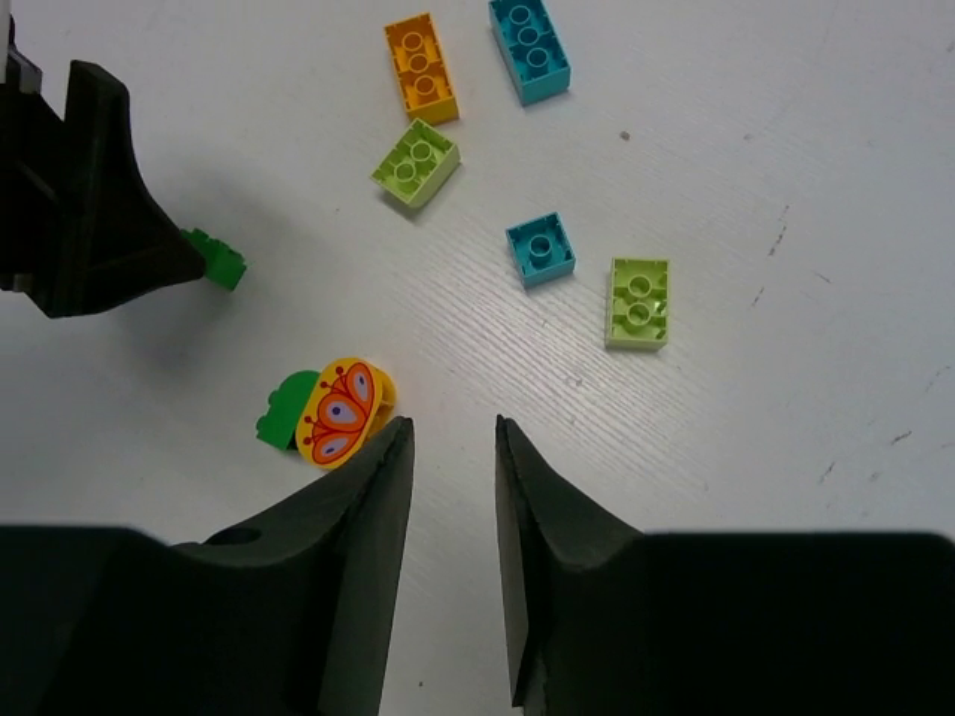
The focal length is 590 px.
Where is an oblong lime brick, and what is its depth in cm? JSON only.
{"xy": [637, 303], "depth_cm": 32.6}
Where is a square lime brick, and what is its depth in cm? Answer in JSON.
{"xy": [415, 163], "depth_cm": 35.6}
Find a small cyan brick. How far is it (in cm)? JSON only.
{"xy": [537, 248], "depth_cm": 34.8}
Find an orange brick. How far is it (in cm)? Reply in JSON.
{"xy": [421, 67], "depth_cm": 37.4}
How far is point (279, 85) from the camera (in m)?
0.397
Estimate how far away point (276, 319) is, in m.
0.370
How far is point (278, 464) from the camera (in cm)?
35.5
